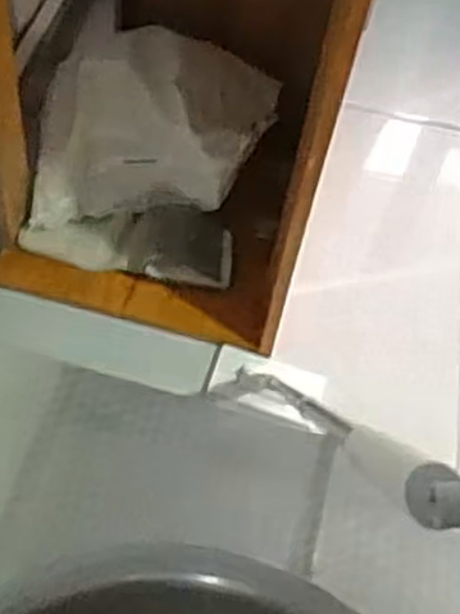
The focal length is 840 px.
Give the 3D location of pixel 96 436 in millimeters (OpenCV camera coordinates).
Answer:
(-98, 92, 632)

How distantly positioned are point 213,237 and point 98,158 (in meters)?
0.229

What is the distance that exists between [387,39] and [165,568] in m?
1.955

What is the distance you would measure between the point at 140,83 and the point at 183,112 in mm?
101

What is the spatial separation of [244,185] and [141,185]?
0.635ft

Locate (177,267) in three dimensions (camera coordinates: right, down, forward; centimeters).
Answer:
(-8.4, -6.4, 135.3)

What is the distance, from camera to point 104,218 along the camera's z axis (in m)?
1.381

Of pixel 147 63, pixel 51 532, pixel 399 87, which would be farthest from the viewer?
pixel 399 87

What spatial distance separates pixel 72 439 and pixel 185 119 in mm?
719

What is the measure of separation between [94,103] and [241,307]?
1.309 ft

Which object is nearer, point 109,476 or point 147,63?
point 109,476

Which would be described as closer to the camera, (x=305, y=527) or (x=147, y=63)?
(x=305, y=527)

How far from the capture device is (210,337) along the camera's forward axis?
1327mm

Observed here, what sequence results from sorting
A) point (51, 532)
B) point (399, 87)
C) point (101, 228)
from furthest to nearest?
1. point (399, 87)
2. point (101, 228)
3. point (51, 532)

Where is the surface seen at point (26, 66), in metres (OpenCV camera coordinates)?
(-0.409, -0.480, 1.619)

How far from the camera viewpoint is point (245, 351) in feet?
4.321

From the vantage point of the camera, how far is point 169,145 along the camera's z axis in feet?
4.386

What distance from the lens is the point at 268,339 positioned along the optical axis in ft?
4.391

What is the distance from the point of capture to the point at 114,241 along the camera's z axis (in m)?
1.372

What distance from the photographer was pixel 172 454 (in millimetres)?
642

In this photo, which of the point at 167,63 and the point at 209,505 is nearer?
the point at 209,505

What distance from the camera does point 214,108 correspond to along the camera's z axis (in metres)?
1.266

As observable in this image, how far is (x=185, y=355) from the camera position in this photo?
1313mm
